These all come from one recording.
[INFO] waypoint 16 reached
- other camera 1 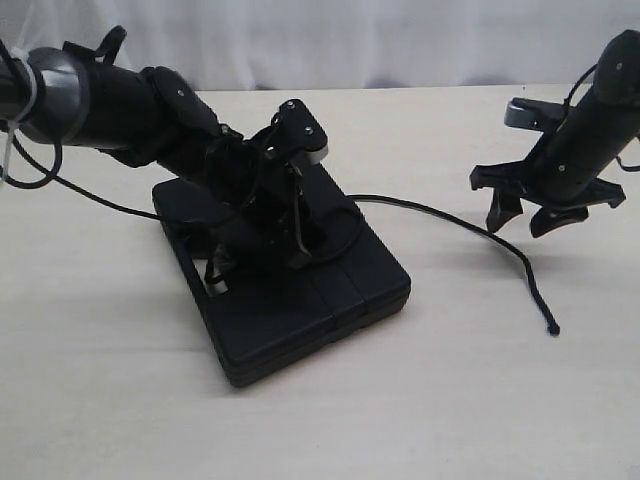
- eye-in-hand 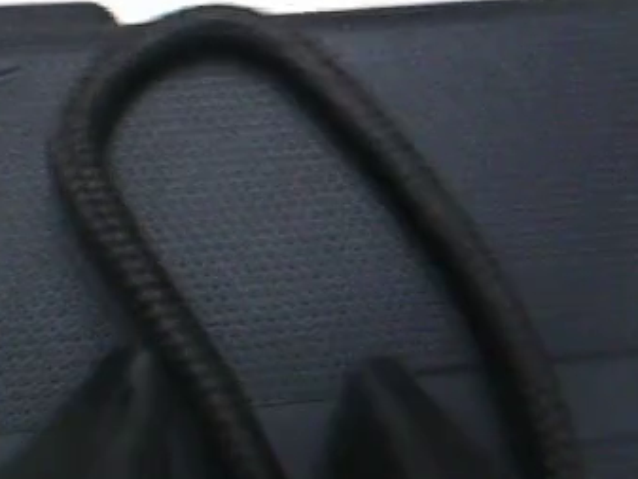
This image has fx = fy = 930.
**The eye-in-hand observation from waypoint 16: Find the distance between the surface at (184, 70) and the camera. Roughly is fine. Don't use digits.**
fourteen centimetres

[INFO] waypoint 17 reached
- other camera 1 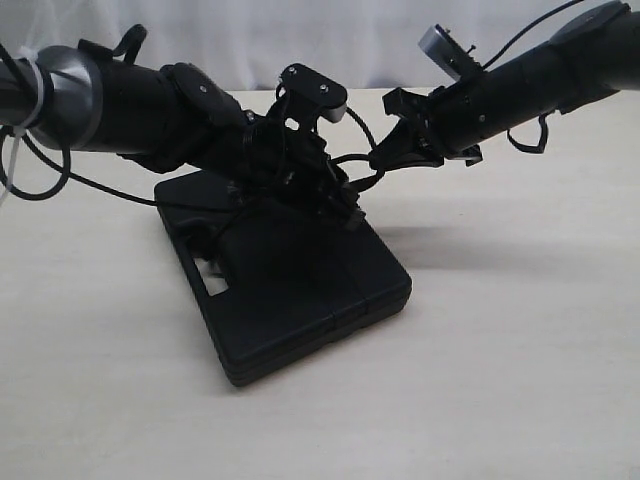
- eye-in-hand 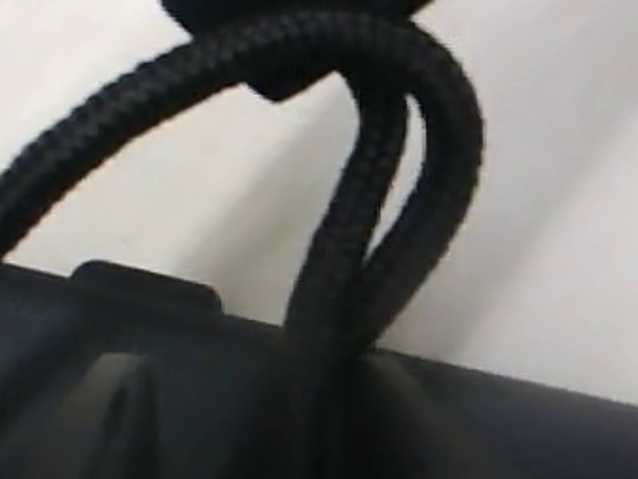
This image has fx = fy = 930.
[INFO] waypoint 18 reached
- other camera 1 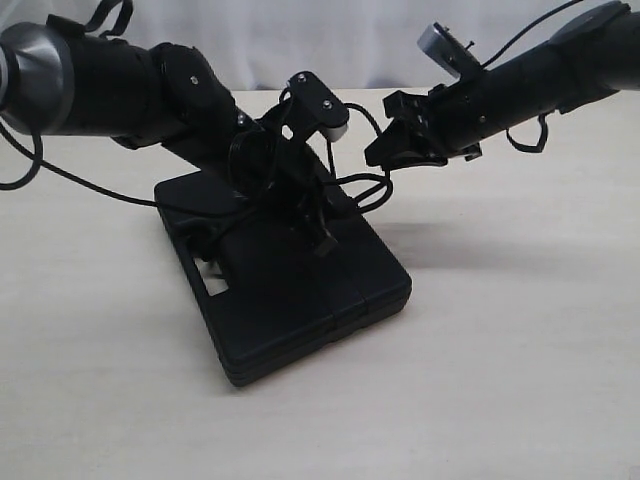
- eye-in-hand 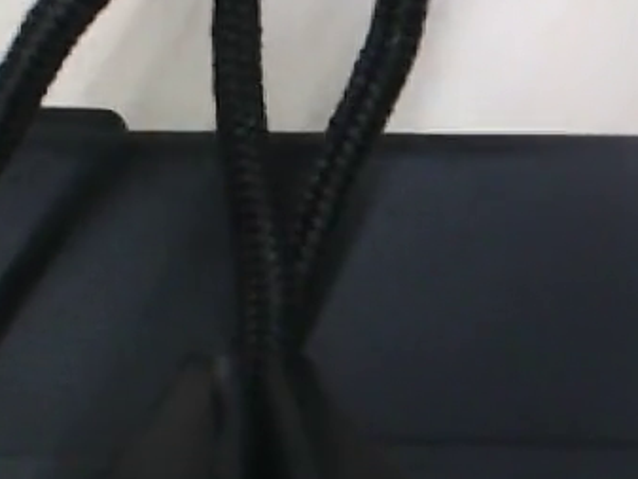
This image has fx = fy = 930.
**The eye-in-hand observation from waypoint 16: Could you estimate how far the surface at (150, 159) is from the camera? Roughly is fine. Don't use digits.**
fourteen centimetres

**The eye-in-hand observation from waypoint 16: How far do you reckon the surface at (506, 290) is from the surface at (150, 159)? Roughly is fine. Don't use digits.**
five centimetres

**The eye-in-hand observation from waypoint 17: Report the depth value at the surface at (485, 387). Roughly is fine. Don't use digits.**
eighteen centimetres

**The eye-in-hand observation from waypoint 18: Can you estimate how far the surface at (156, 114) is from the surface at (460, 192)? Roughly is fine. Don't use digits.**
ten centimetres

